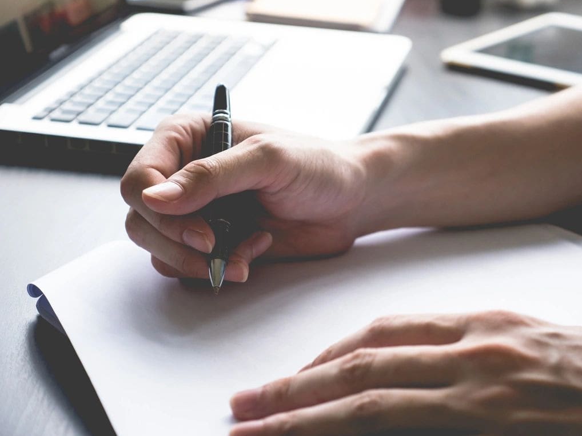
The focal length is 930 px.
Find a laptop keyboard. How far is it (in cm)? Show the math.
Position in the image: (160, 79)
Endpoints: (33, 118), (271, 43)
Size in pixels = sqrt((271 - 33)^2 + (118 - 43)^2) = 250 px
Real size: about 19.1 cm
Distance from the camera = focal length * real size / size in pixels = 930 * 19.1 / 250 = 71.1 cm
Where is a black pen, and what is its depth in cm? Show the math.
Position in the image: (219, 206)
Endpoints: (216, 294), (220, 84)
Size in pixels = sqrt((220 - 216)^2 + (294 - 84)^2) = 210 px
Real size: about 12.9 cm
Distance from the camera = focal length * real size / size in pixels = 930 * 12.9 / 210 = 57.1 cm
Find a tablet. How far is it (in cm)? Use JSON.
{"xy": [553, 49], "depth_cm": 82.2}
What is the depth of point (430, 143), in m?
0.646
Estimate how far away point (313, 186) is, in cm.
59.1
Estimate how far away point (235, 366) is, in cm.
52.9
